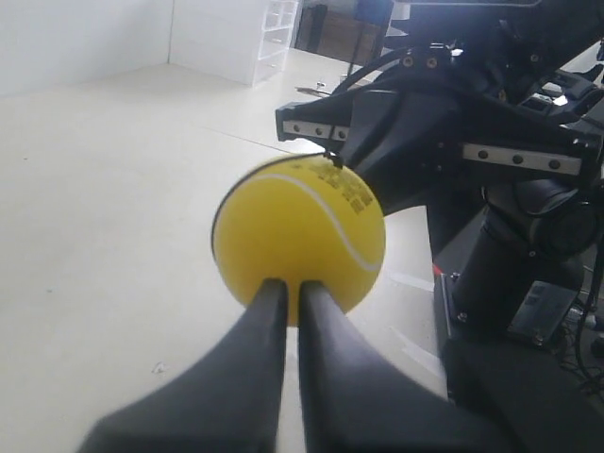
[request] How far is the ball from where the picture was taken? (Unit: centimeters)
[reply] Depth: 12.4 cm.
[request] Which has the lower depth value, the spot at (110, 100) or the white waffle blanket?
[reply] I don't see the white waffle blanket anywhere in the frame.
